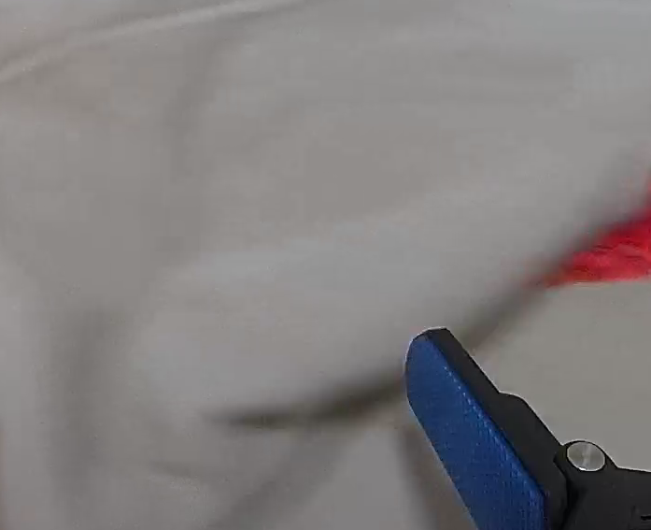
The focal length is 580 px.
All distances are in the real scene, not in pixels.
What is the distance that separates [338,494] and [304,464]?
1.1 centimetres

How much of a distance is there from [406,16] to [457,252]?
0.389ft

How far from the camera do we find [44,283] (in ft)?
0.486

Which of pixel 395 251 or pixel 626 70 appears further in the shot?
pixel 626 70

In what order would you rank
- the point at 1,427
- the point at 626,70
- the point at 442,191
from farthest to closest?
1. the point at 626,70
2. the point at 442,191
3. the point at 1,427

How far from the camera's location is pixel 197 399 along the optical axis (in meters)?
0.140

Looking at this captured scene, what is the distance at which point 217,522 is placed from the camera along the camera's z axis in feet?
0.417

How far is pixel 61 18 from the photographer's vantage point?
6.99 inches

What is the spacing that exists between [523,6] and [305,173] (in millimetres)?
157

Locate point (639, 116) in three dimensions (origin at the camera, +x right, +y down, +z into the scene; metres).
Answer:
(0.137, -0.053, 0.211)

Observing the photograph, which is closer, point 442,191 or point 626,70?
point 442,191

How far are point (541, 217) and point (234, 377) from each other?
102 millimetres

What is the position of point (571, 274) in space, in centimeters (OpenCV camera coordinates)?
(7.5, 0.5, 16.2)

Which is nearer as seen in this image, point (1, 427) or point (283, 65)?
point (1, 427)

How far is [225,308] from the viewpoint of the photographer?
15.5 centimetres

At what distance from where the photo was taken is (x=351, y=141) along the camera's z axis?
183 mm

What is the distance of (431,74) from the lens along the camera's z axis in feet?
0.676

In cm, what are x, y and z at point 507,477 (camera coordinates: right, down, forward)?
(2.9, 3.2, 8.0)

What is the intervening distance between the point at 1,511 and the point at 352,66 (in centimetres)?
18.3

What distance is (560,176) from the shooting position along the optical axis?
0.595ft

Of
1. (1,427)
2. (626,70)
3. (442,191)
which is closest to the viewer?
(1,427)

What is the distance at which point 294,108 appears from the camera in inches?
7.38

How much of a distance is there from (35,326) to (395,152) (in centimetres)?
12.1
